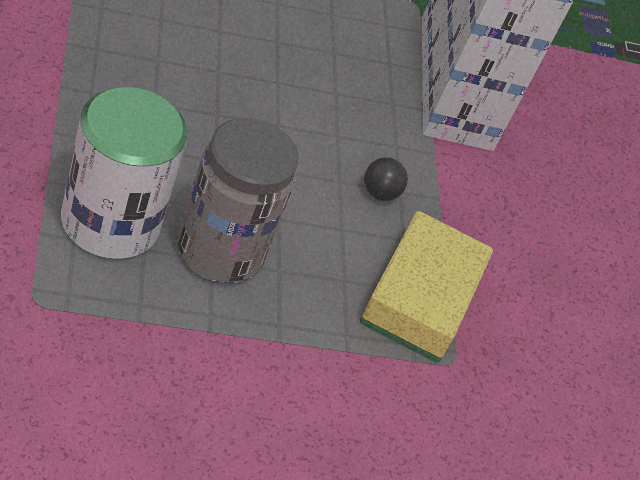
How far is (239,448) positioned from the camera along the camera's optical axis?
37.19 inches

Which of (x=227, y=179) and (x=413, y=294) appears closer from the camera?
(x=227, y=179)

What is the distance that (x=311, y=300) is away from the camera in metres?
1.043

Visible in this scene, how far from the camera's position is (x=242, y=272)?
101.9cm

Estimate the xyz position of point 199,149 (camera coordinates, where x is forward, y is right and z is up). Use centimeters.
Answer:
(111.1, -9.6, 7.2)

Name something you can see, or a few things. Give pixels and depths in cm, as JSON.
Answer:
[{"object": "jar", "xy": [237, 200], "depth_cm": 95.6}, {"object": "ball", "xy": [385, 179], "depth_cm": 110.4}]

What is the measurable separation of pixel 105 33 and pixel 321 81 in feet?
0.615

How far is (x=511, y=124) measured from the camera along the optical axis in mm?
1236

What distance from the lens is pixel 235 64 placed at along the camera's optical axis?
3.892ft

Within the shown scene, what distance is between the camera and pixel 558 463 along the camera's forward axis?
3.314 feet

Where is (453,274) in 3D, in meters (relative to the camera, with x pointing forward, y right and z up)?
(1.051, 0.101, -0.026)

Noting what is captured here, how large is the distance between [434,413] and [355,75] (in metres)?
0.346

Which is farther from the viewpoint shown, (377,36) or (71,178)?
(377,36)

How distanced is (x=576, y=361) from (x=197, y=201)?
32.3 cm

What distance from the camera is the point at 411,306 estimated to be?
1.019 meters

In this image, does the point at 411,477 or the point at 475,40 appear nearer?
the point at 411,477

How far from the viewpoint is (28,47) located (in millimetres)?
1133

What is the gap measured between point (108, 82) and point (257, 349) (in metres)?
0.274
